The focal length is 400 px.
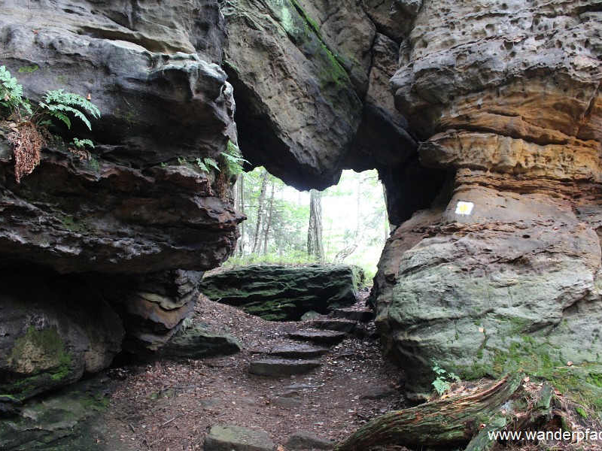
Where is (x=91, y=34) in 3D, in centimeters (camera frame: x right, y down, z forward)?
(-321, -294, 627)

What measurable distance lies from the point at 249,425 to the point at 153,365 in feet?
9.97

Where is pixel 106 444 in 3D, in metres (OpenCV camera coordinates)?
(-2.83, 3.20, 5.95)

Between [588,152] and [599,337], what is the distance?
3.82m

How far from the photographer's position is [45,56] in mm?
5470

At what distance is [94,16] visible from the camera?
6585 mm

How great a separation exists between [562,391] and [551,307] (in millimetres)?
1304

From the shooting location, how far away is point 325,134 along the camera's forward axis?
427 inches

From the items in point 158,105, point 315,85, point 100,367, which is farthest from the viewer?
point 315,85

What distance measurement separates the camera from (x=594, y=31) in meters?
7.36

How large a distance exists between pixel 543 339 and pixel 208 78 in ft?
20.3

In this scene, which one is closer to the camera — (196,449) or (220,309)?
(196,449)

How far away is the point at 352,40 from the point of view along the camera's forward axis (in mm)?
11461

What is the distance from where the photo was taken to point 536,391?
492cm

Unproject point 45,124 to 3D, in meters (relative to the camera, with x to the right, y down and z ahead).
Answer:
(-3.22, -1.28, 5.17)

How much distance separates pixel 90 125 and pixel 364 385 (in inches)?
254

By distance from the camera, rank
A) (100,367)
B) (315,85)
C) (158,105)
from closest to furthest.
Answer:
(158,105), (100,367), (315,85)

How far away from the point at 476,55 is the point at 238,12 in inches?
217

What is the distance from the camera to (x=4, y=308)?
572 centimetres

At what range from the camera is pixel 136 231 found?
637 cm

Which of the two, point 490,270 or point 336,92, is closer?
point 490,270

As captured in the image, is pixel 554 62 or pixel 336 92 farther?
pixel 336 92

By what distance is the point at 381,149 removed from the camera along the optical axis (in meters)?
12.2
